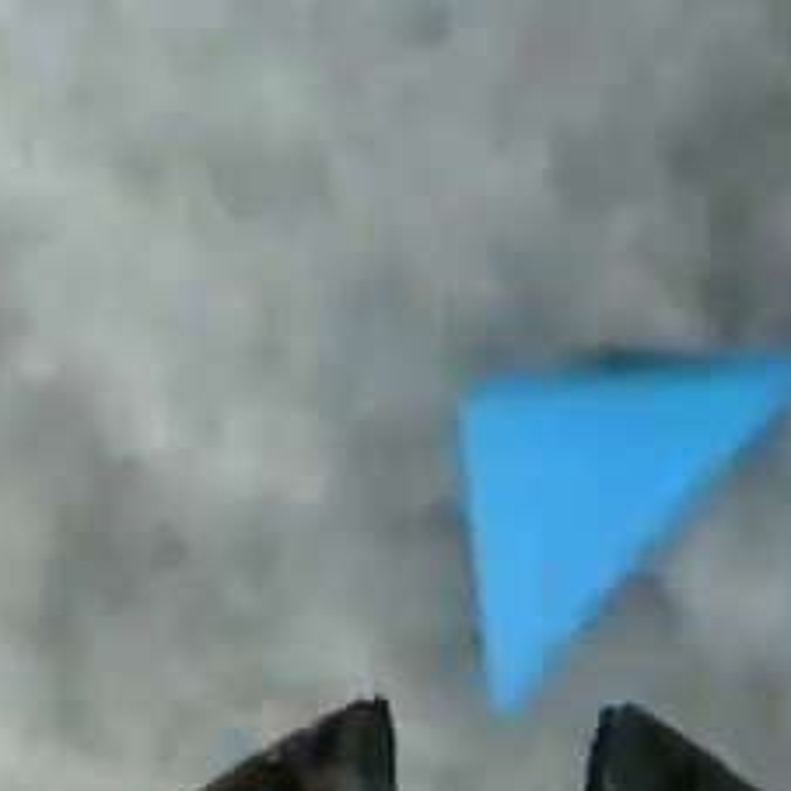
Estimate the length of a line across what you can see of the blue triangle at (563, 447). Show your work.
Physical size ≈ 2.4 cm
Edges: (486, 375), (659, 538)
Size in pixels = √((659 - 486)² + (538 - 375)²) = 238 px
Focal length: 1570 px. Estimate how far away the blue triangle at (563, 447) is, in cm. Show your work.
Distance = focal length × physical size / size in pixels = 1570 × 2.4 / 238 = 15.8 cm
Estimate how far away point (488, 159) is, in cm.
15.8
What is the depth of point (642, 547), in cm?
16.1
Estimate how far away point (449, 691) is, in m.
0.18
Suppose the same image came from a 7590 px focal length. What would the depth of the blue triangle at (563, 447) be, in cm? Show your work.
Distance = focal length × physical size / size in pixels = 7590 × 2.4 / 238 = 76.5 cm
